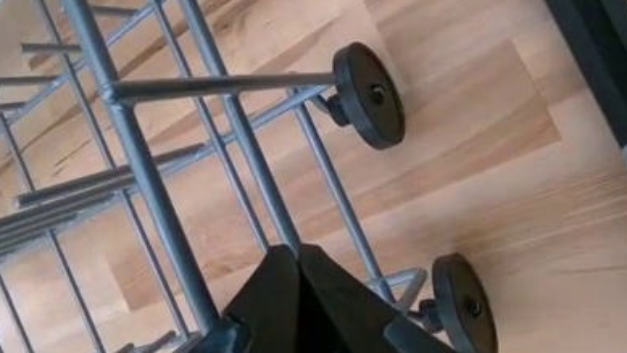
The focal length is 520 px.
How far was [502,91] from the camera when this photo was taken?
21.9 cm

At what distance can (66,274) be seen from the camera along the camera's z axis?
332 mm

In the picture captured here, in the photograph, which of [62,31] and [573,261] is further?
[62,31]

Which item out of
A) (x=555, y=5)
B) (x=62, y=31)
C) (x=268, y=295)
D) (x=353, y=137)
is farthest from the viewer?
(x=62, y=31)

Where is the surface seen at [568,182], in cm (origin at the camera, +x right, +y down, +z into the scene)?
(9.8, 0.3, 21.6)

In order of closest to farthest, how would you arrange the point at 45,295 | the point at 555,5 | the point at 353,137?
the point at 555,5 < the point at 353,137 < the point at 45,295

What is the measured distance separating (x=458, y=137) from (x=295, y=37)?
8.6 cm

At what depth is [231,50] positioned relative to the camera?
0.847ft

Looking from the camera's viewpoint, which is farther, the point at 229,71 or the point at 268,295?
the point at 229,71

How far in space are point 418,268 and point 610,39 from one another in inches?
4.55

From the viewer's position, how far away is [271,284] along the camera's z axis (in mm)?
84

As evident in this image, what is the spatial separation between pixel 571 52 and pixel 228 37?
148 millimetres

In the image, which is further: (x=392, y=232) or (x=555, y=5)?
(x=392, y=232)

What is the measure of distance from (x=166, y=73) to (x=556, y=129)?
0.605 feet

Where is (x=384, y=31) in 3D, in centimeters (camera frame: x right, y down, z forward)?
(3.0, -6.2, 23.1)

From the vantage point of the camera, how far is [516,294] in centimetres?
23.0

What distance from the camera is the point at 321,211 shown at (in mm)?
253

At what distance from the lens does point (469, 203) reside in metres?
0.231

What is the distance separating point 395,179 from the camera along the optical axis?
9.47 inches

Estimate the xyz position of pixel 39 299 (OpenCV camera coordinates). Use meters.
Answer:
(-0.195, 0.087, 0.352)

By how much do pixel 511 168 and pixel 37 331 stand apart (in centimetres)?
33.5

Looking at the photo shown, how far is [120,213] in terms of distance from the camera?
30.5 cm

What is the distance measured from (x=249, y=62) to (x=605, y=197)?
16.1 cm
